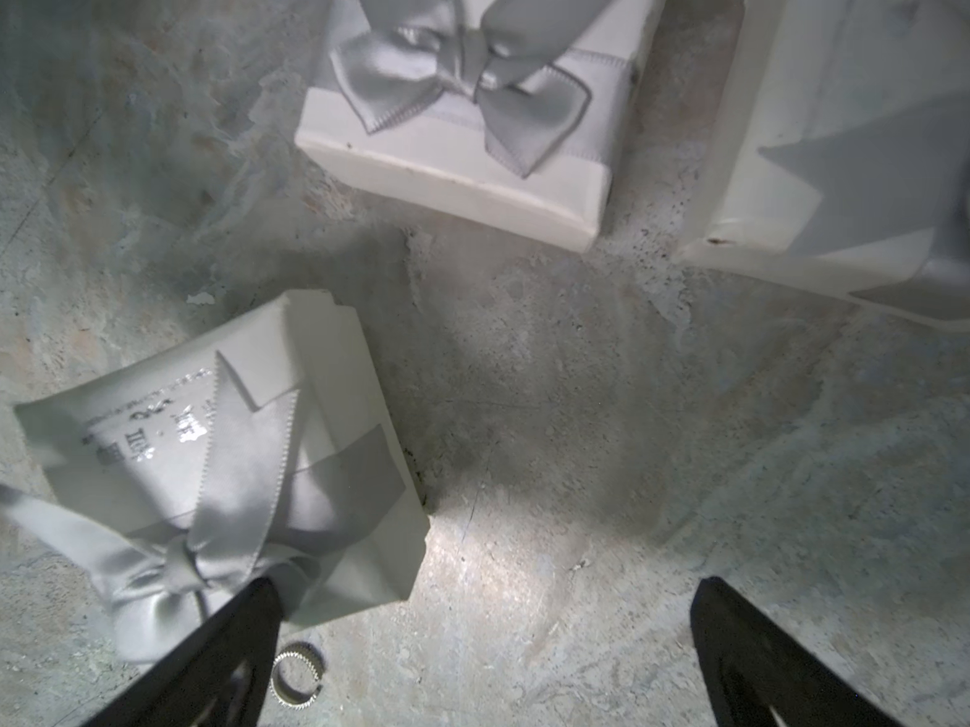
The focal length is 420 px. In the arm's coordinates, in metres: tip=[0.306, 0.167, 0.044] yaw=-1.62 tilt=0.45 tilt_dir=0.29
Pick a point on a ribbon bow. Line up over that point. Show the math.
Ribbon bow: at (175, 571)
Going straight down, the gripper lands at: (501, 522)
Offset right in the picture ≈ -0.070 m
Offset up in the picture ≈ 0.006 m (measured in the arm's xy plane; from this camera angle, the point appears below the landing spot)
Picture right, in the arm's axes = (cos(yaw), sin(yaw)) = (cos(-1.62), sin(-1.62)) = (-0.049, -0.999)
Picture up, in the arm's axes = (-sin(yaw), cos(yaw)) = (0.999, -0.049)
Move = offset right × picture right + offset up × picture up = -0.070 × (-0.049, -0.999) + 0.006 × (0.999, -0.049) = (0.009, 0.070) m
Target = tip + move = (0.306, 0.167) + (0.009, 0.070) = (0.315, 0.237) m
Length of the move = √(0.009² + 0.070²) = 0.071 m
Lined up before the move (within 0.02 m)? 0.071 ≥ 0.02, so no
